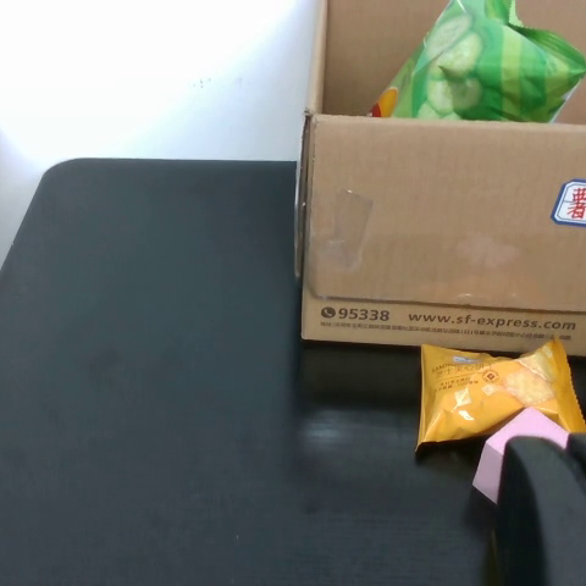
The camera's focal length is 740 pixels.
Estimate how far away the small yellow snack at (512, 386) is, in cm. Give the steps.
Actual size ≈ 8.3 cm
Endpoints: (421, 397), (571, 380)
Size in pixels = √((571 − 421)² + (397 − 380)²) = 151 px
Distance = focal length × actual size / size in pixels = 740 × 8.3 / 151 = 40.7 cm
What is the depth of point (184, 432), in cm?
41.6
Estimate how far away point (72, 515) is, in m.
0.374
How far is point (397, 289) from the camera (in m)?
0.424
